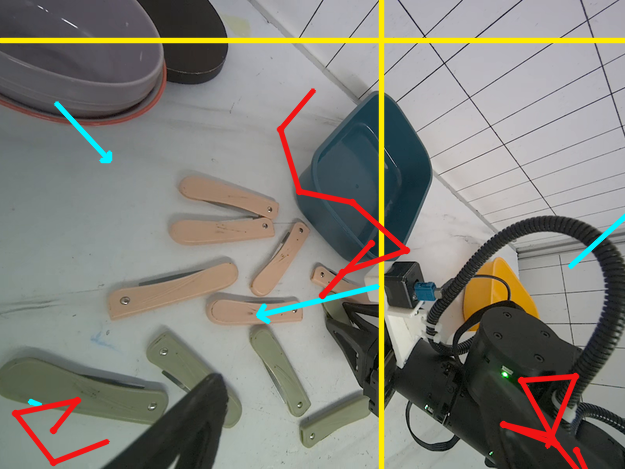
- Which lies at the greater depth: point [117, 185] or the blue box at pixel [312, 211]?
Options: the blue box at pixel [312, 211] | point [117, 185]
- the blue box at pixel [312, 211]
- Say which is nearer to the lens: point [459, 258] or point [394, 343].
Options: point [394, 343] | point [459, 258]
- point [394, 343]
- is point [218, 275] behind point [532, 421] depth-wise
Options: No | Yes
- Yes
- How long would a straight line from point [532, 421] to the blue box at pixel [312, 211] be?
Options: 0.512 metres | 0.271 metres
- 0.271 metres
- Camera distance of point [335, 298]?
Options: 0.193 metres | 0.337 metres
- 0.337 metres
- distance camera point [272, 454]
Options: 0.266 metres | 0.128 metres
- 0.266 metres
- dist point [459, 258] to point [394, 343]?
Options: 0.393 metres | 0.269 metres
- 0.393 metres
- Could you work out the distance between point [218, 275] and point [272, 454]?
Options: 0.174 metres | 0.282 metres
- 0.174 metres
